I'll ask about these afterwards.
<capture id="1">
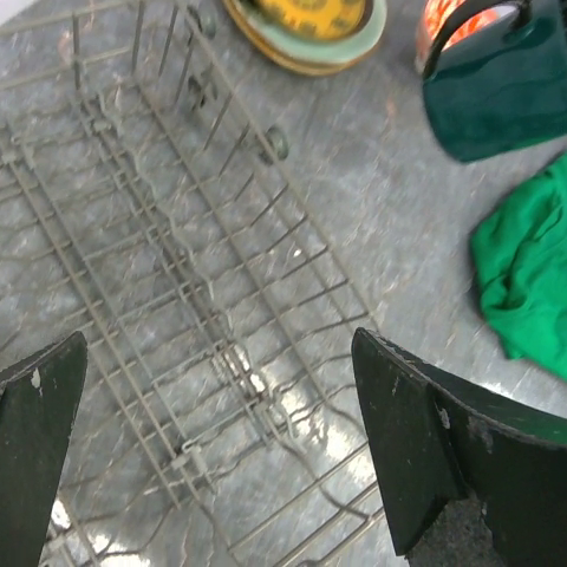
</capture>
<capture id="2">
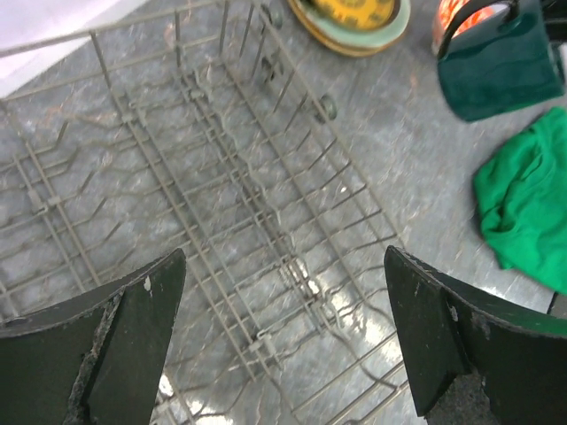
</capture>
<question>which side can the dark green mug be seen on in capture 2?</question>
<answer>Right</answer>
